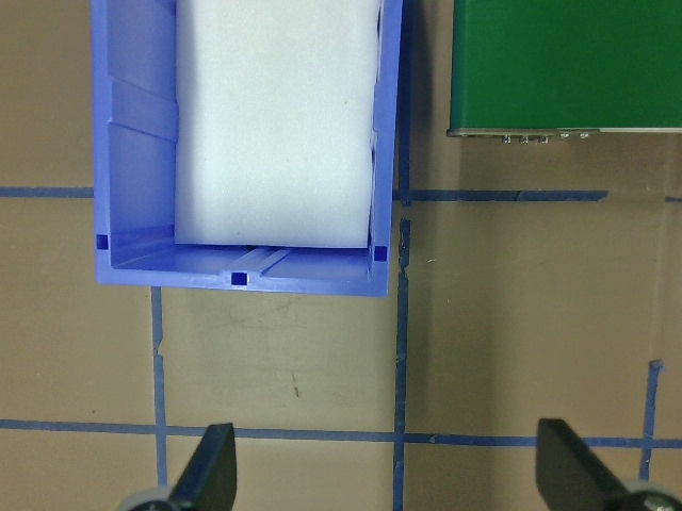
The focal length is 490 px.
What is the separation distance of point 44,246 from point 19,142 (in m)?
0.10

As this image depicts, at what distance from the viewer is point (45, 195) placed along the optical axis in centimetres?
47.2

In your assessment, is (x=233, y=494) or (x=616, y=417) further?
(x=616, y=417)

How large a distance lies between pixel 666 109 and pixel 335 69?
0.25 metres

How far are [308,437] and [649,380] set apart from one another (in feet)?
1.07

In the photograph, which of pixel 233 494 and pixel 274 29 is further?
pixel 274 29

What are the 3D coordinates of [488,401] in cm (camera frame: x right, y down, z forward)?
(13.7, 14.0, 47.1)

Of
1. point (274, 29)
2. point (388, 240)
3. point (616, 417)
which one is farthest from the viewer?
point (616, 417)

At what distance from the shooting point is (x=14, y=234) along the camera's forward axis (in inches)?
18.87

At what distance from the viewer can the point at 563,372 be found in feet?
1.52

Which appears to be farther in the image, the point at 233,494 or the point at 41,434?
the point at 41,434

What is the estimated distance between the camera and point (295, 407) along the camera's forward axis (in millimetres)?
485

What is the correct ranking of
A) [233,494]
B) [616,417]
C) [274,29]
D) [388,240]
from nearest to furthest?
[233,494]
[388,240]
[274,29]
[616,417]

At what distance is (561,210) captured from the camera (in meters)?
0.44

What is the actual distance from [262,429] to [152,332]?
0.14 meters

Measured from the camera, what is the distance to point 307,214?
16.97 inches

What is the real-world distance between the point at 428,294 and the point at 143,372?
292mm

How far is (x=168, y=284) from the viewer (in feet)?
1.11

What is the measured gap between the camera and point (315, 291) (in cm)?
33.3

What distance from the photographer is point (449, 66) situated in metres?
0.43

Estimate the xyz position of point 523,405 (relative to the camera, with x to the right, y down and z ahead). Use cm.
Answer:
(17.0, 14.2, 47.0)

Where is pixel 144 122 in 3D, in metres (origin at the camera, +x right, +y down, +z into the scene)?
(-0.154, -0.102, 0.378)

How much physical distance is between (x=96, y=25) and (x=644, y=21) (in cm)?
38.3
